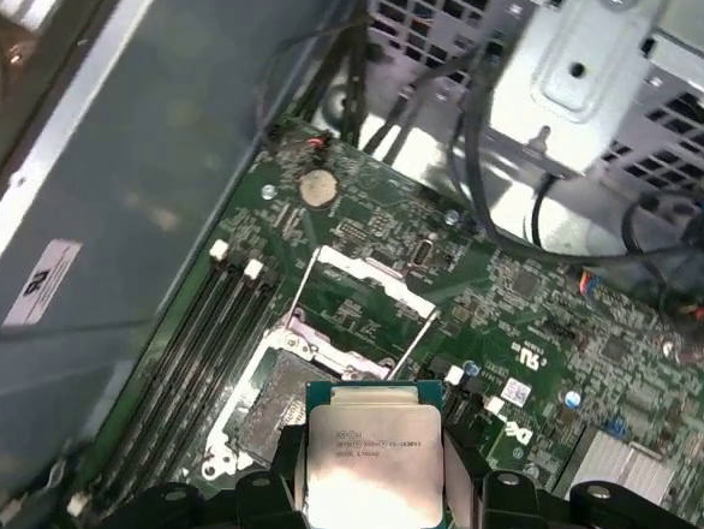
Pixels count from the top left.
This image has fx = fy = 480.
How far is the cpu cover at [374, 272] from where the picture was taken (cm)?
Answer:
about 25.8cm
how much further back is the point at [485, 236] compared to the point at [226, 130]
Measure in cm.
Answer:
about 4.1cm
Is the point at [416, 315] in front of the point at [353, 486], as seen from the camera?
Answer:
no
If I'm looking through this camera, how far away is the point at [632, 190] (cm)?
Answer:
about 27.6cm
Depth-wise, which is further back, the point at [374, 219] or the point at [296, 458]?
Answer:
the point at [374, 219]
